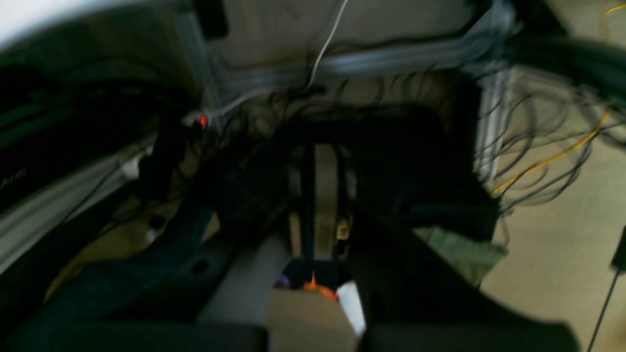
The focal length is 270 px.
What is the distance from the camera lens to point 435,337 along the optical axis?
0.039 m

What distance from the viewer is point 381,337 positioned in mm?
40

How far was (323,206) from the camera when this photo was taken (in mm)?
86
